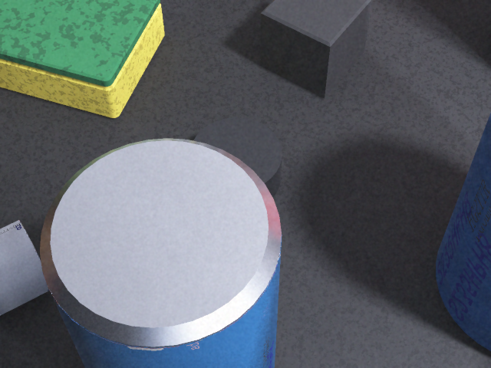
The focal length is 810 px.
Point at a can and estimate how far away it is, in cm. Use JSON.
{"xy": [166, 259], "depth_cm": 23.8}
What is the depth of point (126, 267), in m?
0.236
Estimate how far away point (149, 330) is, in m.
0.226
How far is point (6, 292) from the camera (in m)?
0.328
